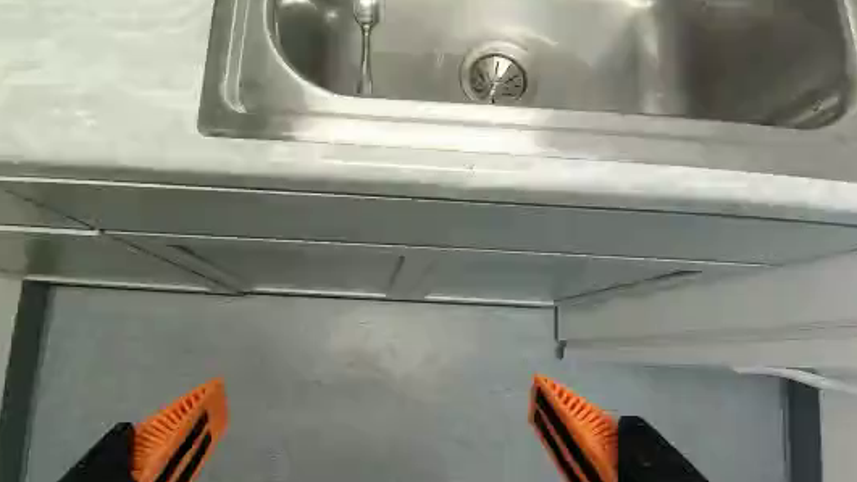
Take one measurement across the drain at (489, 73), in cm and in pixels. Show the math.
Actual size ≈ 9.8 cm
Edges: (460, 73), (526, 73)
Size in pixels = 526 − 460 = 66 px
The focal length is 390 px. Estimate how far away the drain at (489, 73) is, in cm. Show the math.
Distance = focal length × actual size ÷ size in pixels = 390 × 9.8 ÷ 66 = 57.9 cm
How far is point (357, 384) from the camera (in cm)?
112.8
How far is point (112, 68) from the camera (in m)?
0.318
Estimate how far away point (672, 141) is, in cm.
31.8
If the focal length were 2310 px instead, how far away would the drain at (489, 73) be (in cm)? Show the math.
Distance = focal length × actual size ÷ size in pixels = 2310 × 9.8 ÷ 66 = 343.0 cm
